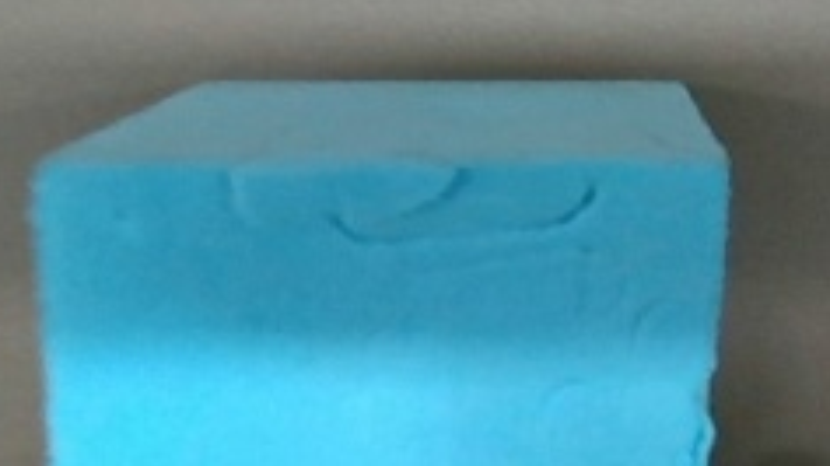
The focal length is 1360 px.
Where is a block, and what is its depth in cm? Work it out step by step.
Location: (379, 338)
Edge pixels: (49, 448), (707, 442)
Size in pixels = sqrt((707 - 49)^2 + (448 - 442)^2) = 658 px
Physical size ≈ 5.7 cm
Distance = focal length * physical size / size in pixels = 1360 * 5.7 / 658 = 11.8 cm
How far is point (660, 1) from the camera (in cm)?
17.0
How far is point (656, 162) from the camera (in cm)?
11.6
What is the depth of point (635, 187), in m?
0.116
